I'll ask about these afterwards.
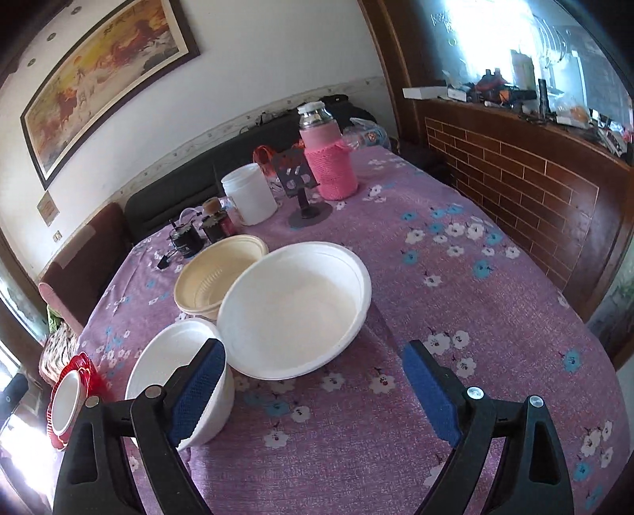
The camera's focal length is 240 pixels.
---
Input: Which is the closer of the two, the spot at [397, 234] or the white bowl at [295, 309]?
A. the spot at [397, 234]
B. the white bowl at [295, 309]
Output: B
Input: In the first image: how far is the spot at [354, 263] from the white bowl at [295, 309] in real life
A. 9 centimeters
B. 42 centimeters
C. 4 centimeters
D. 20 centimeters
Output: A
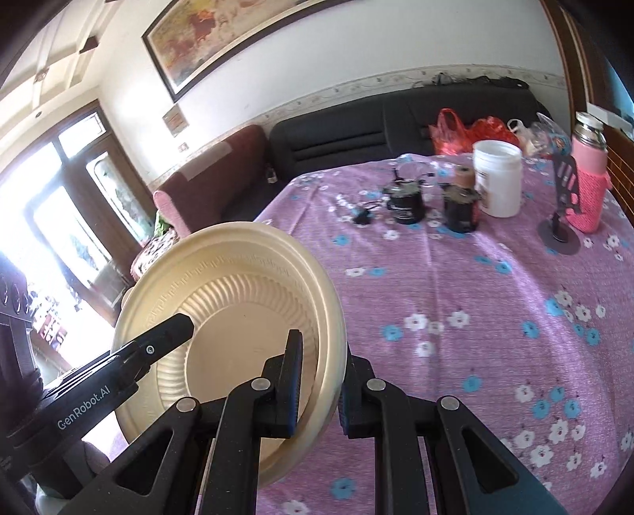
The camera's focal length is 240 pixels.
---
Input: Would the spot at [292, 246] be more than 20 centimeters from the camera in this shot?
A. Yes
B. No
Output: B
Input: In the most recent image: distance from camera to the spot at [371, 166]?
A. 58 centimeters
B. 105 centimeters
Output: A
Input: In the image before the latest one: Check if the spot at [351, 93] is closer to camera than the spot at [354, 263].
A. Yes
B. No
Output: B
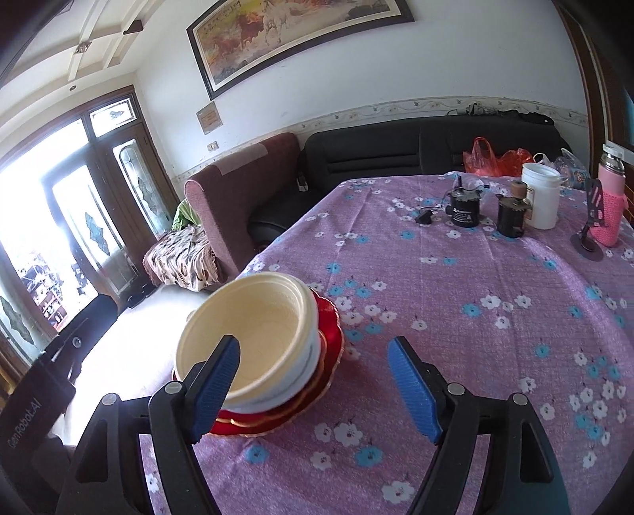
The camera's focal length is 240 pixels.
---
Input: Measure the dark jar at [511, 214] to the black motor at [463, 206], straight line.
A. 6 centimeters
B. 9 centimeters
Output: B
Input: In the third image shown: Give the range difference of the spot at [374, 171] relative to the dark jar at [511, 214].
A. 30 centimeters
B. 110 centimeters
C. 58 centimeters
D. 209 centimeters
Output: B
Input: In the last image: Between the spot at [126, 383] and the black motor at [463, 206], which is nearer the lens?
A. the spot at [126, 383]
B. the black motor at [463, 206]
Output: B
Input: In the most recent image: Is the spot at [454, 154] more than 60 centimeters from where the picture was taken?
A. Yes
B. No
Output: A
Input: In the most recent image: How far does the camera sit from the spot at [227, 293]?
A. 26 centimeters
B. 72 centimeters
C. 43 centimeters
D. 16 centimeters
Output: A
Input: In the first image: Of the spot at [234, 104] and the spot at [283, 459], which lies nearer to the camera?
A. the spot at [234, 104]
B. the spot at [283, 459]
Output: B
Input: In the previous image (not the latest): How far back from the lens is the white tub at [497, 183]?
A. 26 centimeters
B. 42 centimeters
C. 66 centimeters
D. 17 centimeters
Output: A
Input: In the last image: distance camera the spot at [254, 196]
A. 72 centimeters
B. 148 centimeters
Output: B
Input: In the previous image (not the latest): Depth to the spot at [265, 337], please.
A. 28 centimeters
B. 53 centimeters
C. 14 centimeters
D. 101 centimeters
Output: C
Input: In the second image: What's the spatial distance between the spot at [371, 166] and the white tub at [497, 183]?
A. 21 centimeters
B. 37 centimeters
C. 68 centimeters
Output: B
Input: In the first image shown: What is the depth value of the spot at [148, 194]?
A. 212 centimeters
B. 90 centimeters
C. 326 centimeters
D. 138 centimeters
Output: D
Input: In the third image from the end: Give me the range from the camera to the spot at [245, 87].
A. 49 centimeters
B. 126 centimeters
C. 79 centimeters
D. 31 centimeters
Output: B
